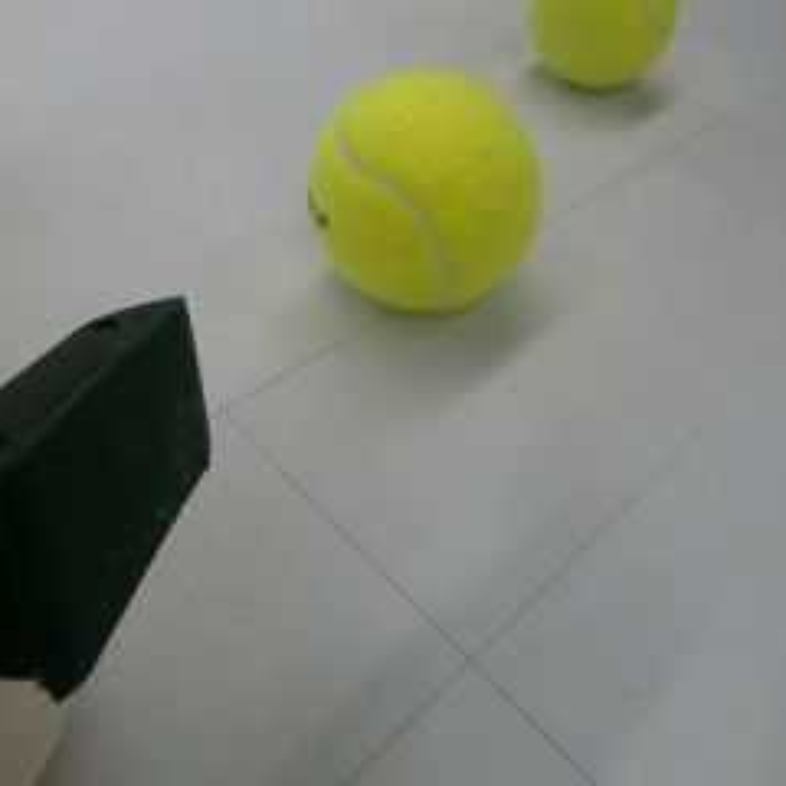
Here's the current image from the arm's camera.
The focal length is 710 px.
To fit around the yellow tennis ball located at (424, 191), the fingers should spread 5.9 cm.
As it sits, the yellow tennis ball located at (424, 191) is 6.0 cm tall.
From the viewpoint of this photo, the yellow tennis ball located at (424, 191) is 17.4 cm away.
